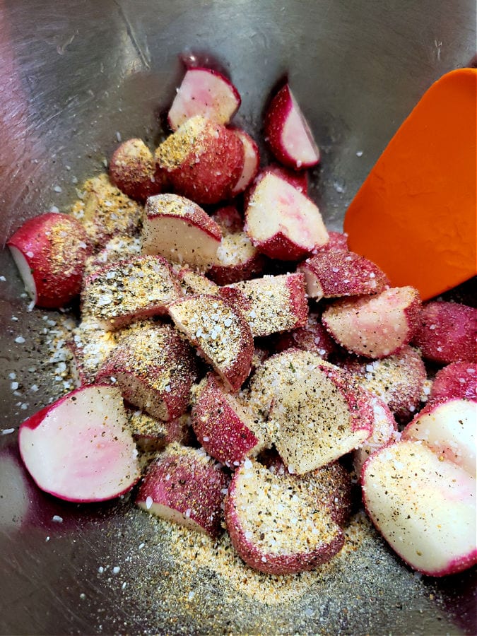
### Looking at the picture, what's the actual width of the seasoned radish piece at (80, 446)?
28 millimeters

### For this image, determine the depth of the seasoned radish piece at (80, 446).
146 millimeters

